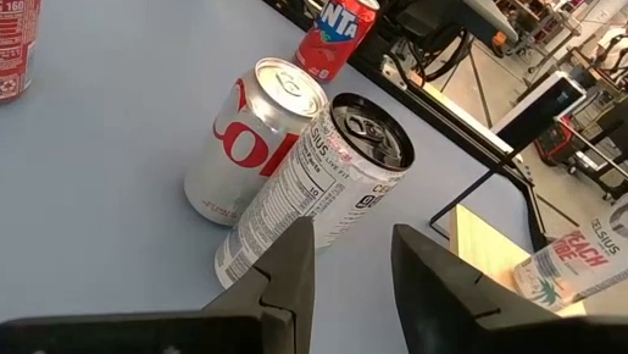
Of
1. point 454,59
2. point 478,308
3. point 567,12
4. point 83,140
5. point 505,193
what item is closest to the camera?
point 478,308

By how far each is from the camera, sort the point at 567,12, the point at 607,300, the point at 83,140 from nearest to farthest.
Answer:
the point at 83,140 < the point at 607,300 < the point at 567,12

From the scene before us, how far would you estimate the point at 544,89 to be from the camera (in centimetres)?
171.6

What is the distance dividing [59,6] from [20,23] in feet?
0.531

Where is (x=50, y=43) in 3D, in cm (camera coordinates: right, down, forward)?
(-22.4, -11.4, 33.7)

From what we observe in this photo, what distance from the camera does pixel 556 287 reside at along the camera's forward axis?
37.9 cm

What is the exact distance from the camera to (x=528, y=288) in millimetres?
398

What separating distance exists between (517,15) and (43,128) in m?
4.733

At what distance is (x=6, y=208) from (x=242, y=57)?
0.314 meters

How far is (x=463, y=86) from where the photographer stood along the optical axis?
10.311 feet

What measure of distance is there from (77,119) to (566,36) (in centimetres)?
476.3

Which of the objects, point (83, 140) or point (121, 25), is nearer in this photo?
point (83, 140)

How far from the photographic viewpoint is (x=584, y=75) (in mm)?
3853

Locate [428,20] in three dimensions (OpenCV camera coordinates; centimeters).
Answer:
(17.6, -24.1, 60.1)

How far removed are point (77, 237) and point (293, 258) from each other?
8.85 inches

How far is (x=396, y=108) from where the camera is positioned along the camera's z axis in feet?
2.117

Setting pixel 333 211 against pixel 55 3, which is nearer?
pixel 333 211

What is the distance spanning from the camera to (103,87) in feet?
1.112

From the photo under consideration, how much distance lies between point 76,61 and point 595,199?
444.2 centimetres

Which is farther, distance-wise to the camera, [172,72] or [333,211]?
[172,72]

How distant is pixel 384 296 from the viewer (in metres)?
0.367

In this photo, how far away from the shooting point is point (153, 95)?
0.364m

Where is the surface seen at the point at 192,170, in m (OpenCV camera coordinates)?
(-0.093, -0.005, 0.303)
